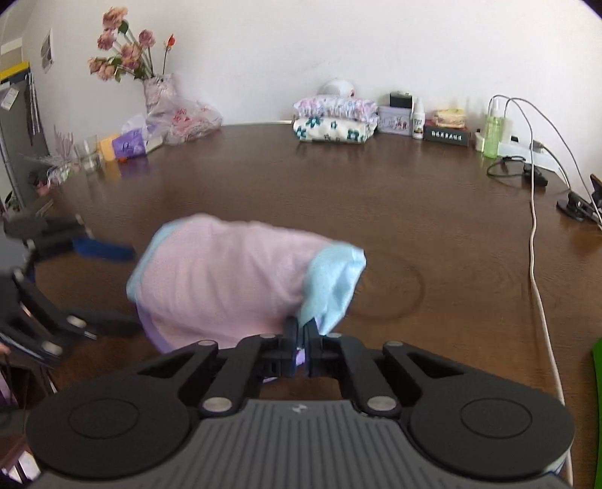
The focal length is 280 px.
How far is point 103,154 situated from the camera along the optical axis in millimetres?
717

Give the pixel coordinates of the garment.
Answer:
[226, 278]

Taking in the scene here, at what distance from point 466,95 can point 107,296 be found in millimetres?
799

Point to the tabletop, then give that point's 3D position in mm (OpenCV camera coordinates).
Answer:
(414, 211), at (130, -50, 302)

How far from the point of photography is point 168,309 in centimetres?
16.0

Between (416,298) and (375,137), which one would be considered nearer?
(416,298)

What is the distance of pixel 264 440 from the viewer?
0.044 metres

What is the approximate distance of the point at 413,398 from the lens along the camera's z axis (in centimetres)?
6.1

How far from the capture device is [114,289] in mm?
232

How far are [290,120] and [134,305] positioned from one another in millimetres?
739

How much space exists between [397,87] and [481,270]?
59.5cm

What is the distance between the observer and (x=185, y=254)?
0.171m

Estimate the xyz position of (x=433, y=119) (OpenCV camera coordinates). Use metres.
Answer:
(0.312, -0.322, 0.555)

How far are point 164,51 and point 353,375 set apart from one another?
1131 mm

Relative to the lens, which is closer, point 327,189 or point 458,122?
point 327,189

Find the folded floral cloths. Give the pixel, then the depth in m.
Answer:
(333, 120), 0.515 m

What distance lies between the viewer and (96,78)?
3.421 feet

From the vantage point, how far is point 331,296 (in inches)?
5.61

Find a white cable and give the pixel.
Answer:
(532, 264)

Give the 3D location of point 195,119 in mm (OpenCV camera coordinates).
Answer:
(-337, -434, 776)

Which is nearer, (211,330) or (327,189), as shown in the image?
(211,330)
